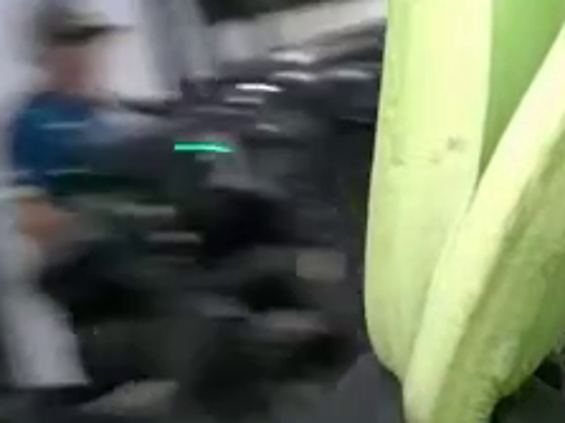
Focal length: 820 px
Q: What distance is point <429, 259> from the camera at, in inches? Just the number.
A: 3.8
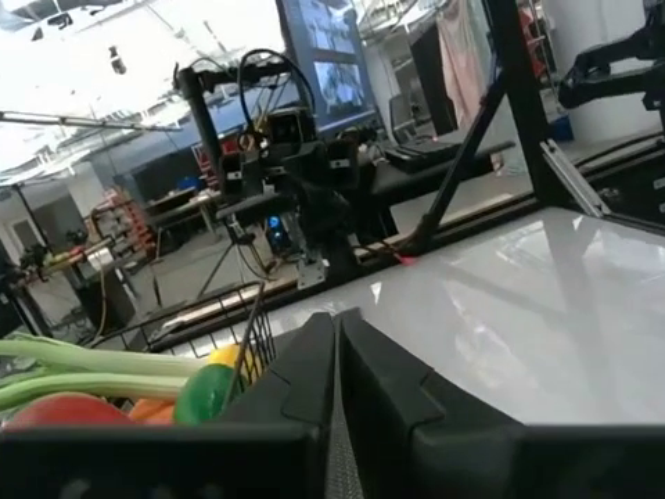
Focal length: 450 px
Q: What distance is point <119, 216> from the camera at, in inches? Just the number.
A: 162.7
